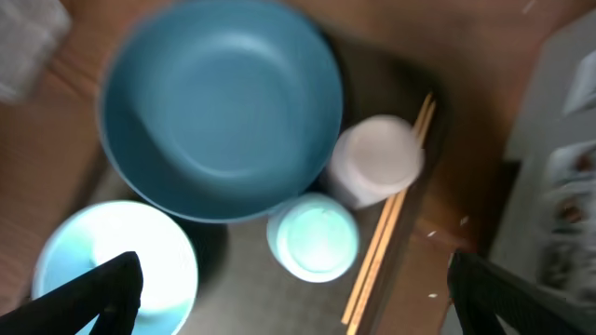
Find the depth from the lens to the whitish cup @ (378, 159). Around 21.9cm.
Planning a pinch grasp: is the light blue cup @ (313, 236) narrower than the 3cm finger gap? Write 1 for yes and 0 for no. 0
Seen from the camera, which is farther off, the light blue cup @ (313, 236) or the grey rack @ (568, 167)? The grey rack lies farther out.
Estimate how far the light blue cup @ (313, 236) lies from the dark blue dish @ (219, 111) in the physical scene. They're about 16.4cm apart.
